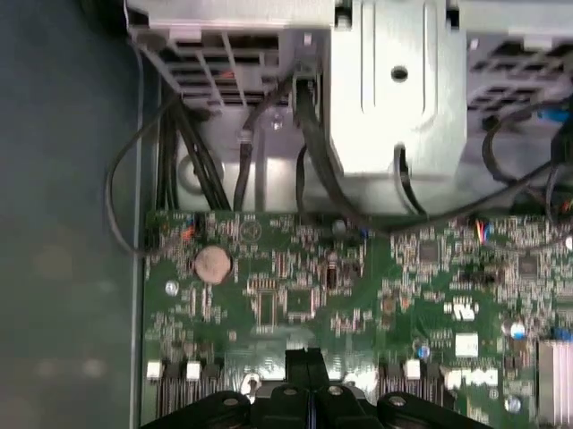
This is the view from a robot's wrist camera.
How far back from the lens is the spot at (x=389, y=206)?
a) 0.217 meters
b) 1.793 meters
c) 0.438 meters
d) 0.886 meters
a) 0.217 meters
how far away is the spot at (x=504, y=119) from the camera in this shot
a) 0.194 meters
b) 0.342 meters
a) 0.194 meters
What's the distance to the spot at (x=226, y=71) from the camera position?
a) 0.164 meters
b) 0.343 meters
a) 0.164 meters
